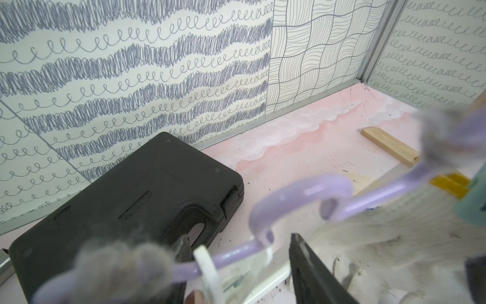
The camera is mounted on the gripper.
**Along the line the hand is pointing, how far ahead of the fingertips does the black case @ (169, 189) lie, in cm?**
Close to 12.3 centimetres.

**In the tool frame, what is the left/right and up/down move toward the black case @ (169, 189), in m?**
You'd move 0.096 metres to the left and 0.066 metres down.

